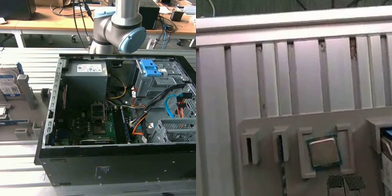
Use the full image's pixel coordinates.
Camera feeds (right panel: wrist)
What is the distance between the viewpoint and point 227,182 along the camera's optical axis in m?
0.390

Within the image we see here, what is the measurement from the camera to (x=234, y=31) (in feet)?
1.270

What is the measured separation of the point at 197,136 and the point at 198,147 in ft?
0.046

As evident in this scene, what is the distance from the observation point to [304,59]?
376 millimetres

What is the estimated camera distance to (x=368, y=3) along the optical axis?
3.895ft

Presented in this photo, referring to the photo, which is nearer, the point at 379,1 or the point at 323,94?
the point at 323,94

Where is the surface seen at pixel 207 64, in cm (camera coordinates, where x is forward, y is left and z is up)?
(38.5, 10.8, 4.3)

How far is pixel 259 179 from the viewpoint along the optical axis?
1.248 feet

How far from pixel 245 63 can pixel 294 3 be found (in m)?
0.896

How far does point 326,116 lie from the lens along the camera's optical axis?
0.369 meters

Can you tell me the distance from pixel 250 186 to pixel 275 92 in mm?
121

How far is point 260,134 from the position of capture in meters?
0.376

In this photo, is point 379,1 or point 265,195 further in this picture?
point 379,1

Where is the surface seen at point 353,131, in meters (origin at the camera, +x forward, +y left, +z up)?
(0.367, -0.074, -0.042)

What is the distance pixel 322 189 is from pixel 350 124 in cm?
8.8

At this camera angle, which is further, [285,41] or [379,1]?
[379,1]

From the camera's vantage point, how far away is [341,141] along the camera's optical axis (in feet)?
1.187
